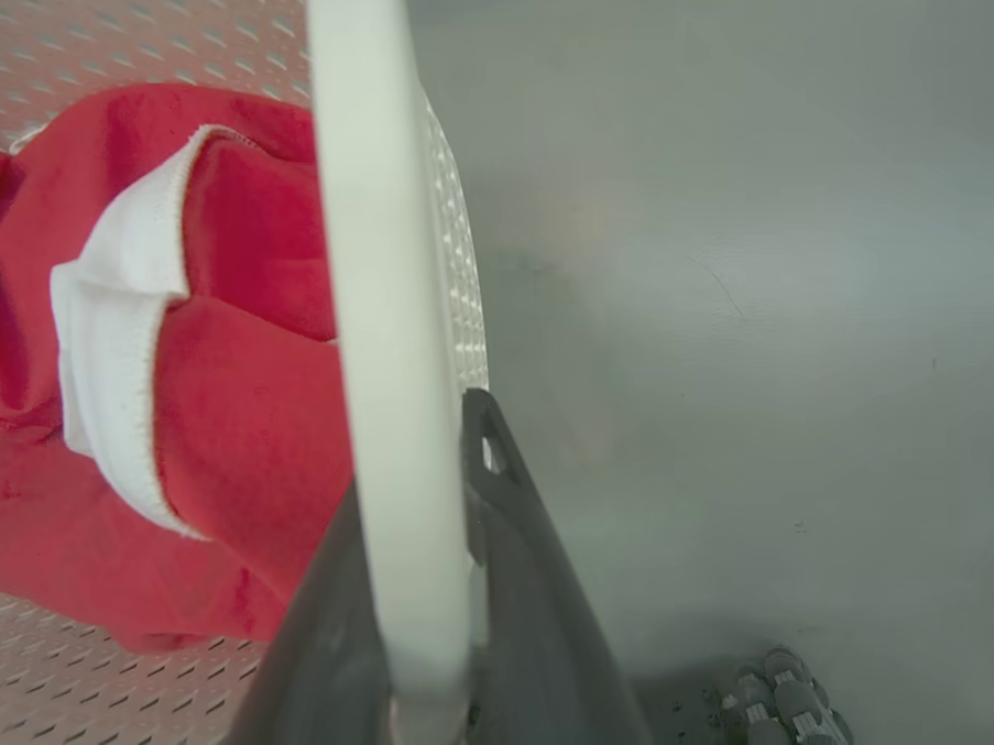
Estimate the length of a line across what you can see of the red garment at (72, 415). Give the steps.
True span ≈ 15.9 cm
Endpoints: (39, 135), (97, 624)
Apparent span = √((97 − 39)² + (624 − 135)²) = 492 px
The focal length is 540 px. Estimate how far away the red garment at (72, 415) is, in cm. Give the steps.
Depth = focal length × true span / apparent span = 540 × 15.9 / 492 = 17.5 cm
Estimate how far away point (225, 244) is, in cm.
13.7
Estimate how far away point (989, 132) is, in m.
0.289
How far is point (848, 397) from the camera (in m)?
0.321
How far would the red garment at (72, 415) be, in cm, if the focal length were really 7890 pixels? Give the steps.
Depth = focal length × true span / apparent span = 7890 × 15.9 / 492 = 255.0 cm
